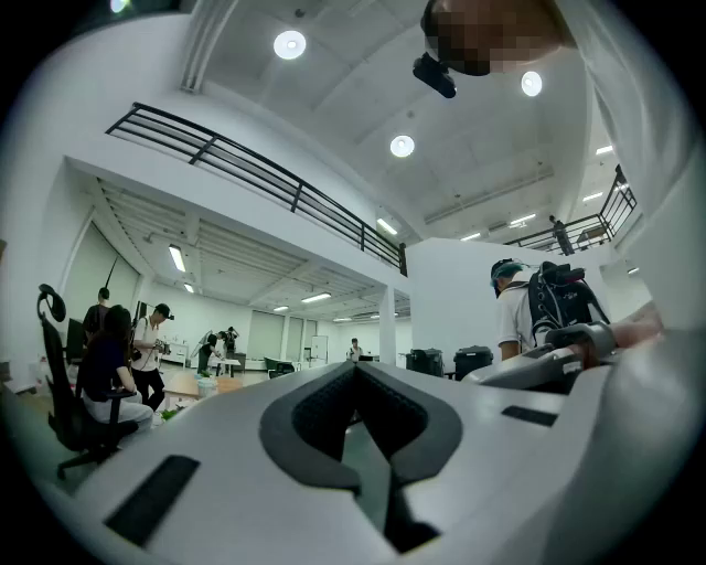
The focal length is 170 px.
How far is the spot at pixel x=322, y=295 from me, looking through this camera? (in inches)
That's 159.0 inches.

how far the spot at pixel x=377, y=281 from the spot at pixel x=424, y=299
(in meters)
Close to 1.464 meters.

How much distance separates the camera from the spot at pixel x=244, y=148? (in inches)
Depth: 73.6 inches.

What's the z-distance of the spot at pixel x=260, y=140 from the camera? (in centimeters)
232.5 centimeters, roughly.

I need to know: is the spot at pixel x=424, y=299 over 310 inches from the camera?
No.

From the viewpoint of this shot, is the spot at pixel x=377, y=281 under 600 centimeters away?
Yes.

